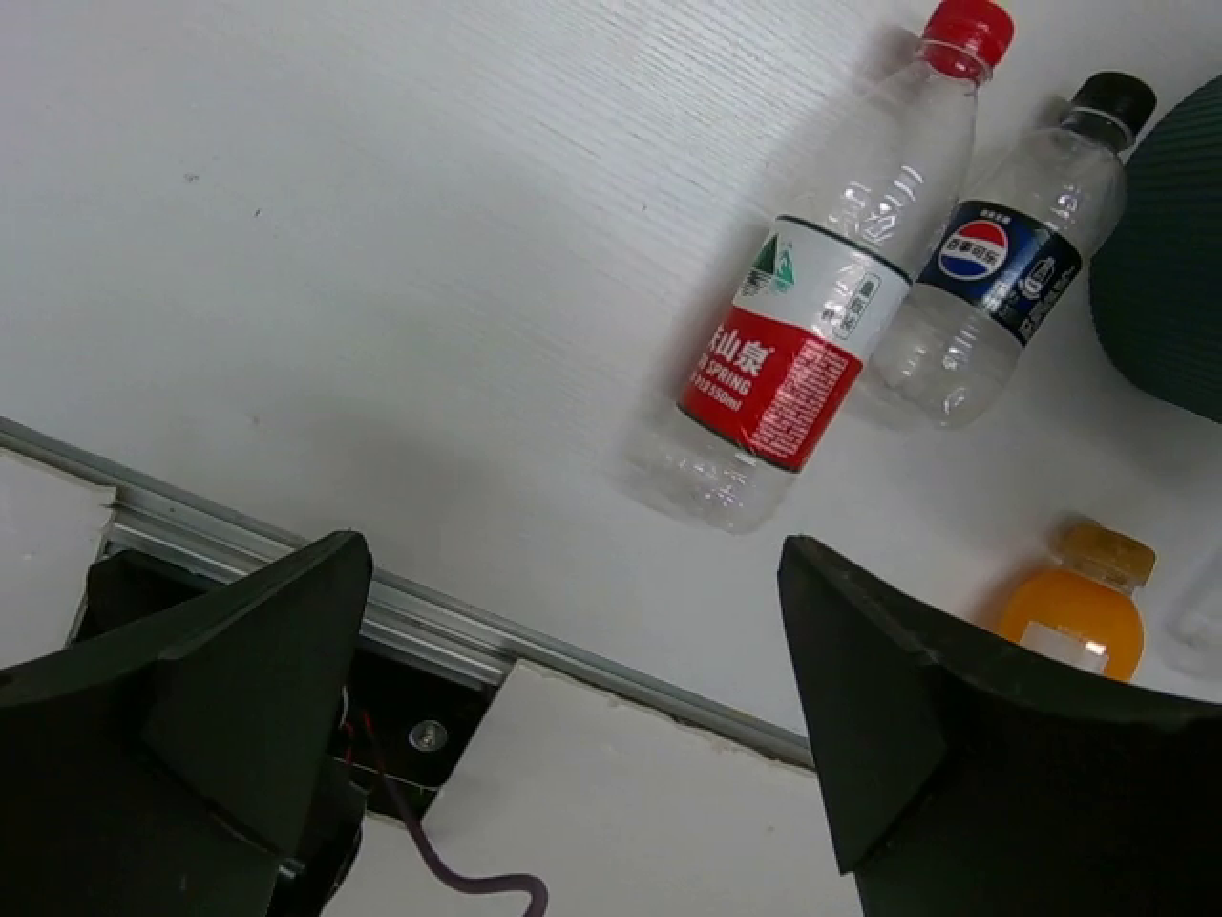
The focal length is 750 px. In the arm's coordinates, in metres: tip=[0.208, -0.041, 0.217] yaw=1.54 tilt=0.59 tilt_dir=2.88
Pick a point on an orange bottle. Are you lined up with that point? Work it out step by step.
Orange bottle: pixel (1072, 612)
Going straight down, the gripper lands at: (520, 361)
Gap right in the picture ≈ 0.268 m
Gap up in the picture ≈ -0.123 m
Picture right, in the arm's axes = (cos(yaw), sin(yaw)) = (cos(1.54), sin(1.54)) = (0.031, 1.000)
Picture up, in the arm's axes = (-sin(yaw), cos(yaw)) = (-1.000, 0.031)
Move = gap right × picture right + gap up × picture up = 0.268 × (0.031, 1.000) + (-0.123) × (-1.000, 0.031) = (0.131, 0.264) m
New position = tip + move = (0.208, -0.041) + (0.131, 0.264) = (0.339, 0.223) m
Distance to move = √(0.131² + 0.264²) = 0.295 m
Lined up (within 0.02 m)? 0.295 ≥ 0.02, so no
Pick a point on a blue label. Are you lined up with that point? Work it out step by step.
Blue label: pixel (999, 258)
Going straight down, the gripper lands at: (520, 361)
Gap right in the picture ≈ 0.194 m
Gap up in the picture ≈ 0.048 m
Picture right, in the arm's axes = (cos(yaw), sin(yaw)) = (cos(1.54), sin(1.54)) = (0.031, 1.000)
Picture up, in the arm's axes = (-sin(yaw), cos(yaw)) = (-1.000, 0.031)
Move = gap right × picture right + gap up × picture up = 0.194 × (0.031, 1.000) + 0.048 × (-1.000, 0.031) = (-0.042, 0.195) m
New position = tip + move = (0.208, -0.041) + (-0.042, 0.195) = (0.166, 0.154) m
Distance to move = √((-0.042)² + 0.195²) = 0.199 m
Lined up (within 0.02 m)? 0.199 ≥ 0.02, so no
